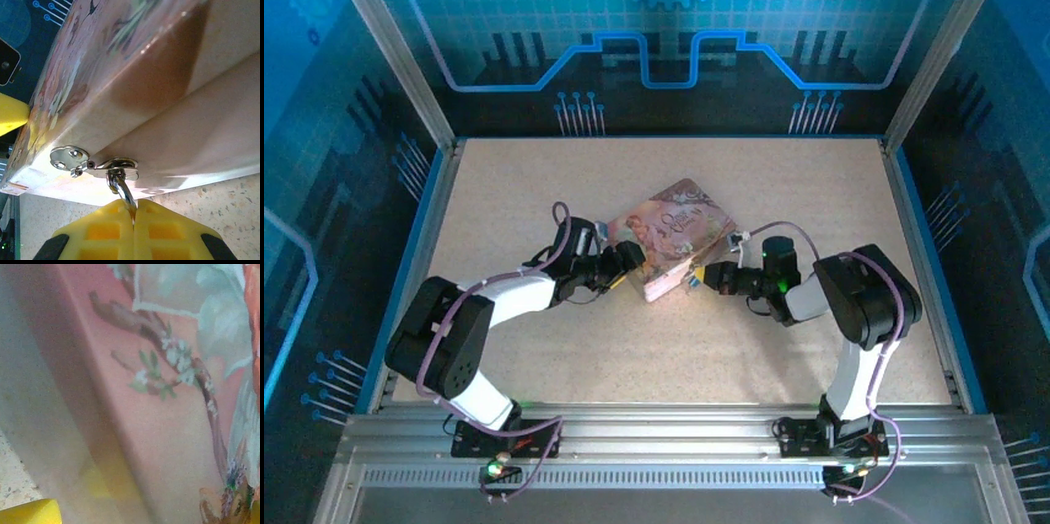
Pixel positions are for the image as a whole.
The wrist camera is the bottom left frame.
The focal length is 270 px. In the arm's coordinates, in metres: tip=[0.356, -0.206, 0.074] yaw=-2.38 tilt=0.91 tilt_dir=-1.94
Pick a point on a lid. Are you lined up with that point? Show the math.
Lid: pixel (156, 388)
Going straight down, the gripper lands at: (153, 513)
Offset right in the image ≈ -0.024 m
Offset up in the image ≈ 0.044 m
Image right, in the arm's axes = (cos(yaw), sin(yaw)) = (cos(-2.38), sin(-2.38)) = (-0.724, -0.690)
Image up, in the arm's axes = (-sin(yaw), cos(yaw)) = (0.690, -0.724)
Move = offset right × image right + offset up × image up = -0.024 × (-0.724, -0.690) + 0.044 × (0.690, -0.724) = (0.048, -0.015) m
New position = tip + move = (0.356, -0.206) + (0.048, -0.015) = (0.404, -0.221) m
Distance to move = √(0.048² + (-0.015)²) = 0.050 m
Lined up (within 0.02 m)? 0.050 ≥ 0.02, so no
